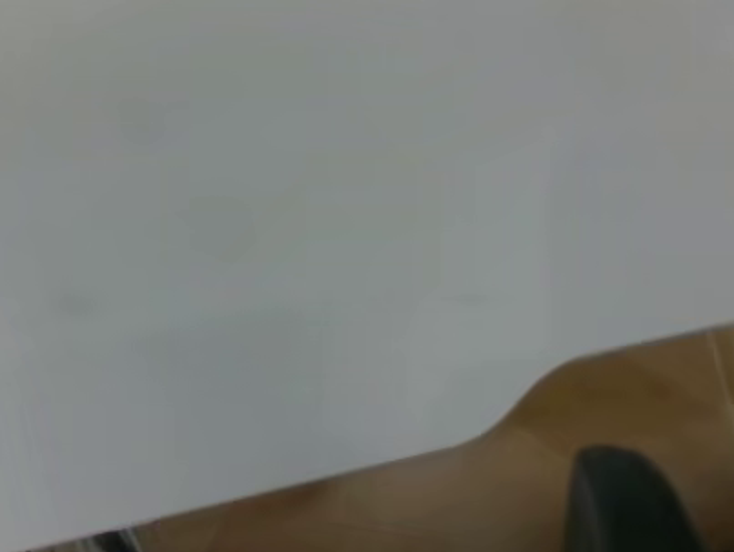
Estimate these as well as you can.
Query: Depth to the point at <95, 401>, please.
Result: 48.4 cm.
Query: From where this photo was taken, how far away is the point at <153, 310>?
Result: 49.2 cm.
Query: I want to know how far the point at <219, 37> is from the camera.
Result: 51.5 cm.
